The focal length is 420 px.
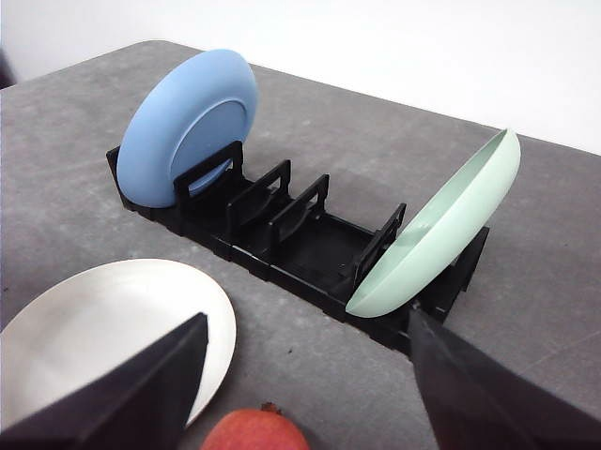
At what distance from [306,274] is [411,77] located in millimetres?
453

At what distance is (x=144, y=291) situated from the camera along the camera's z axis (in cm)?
42.1

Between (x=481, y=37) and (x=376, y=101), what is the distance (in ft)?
0.640

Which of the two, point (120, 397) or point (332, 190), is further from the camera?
point (332, 190)

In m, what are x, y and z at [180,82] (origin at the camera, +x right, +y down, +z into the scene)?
(-0.113, -0.125, 0.378)

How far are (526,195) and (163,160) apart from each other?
449mm

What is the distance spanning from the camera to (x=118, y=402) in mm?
77

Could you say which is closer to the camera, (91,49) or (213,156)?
(213,156)

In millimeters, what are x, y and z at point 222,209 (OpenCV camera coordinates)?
(-104, -17, 512)

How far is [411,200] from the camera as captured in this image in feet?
1.806

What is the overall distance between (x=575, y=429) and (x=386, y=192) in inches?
19.80

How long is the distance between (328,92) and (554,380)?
0.598 meters

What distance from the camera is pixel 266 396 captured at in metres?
0.350

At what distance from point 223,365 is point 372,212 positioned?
27.0 cm

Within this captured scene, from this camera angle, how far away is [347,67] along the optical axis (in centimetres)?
78.1

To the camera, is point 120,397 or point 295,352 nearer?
point 120,397

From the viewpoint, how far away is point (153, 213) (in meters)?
0.499

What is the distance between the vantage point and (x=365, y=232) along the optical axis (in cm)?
47.6

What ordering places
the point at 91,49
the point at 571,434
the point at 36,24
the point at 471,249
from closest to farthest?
1. the point at 571,434
2. the point at 471,249
3. the point at 91,49
4. the point at 36,24

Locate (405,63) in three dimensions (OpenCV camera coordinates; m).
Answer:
(0.163, -0.272, 0.720)

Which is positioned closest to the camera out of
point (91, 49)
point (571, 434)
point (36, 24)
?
point (571, 434)

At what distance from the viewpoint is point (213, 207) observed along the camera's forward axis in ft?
1.681

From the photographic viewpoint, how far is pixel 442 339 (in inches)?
4.13
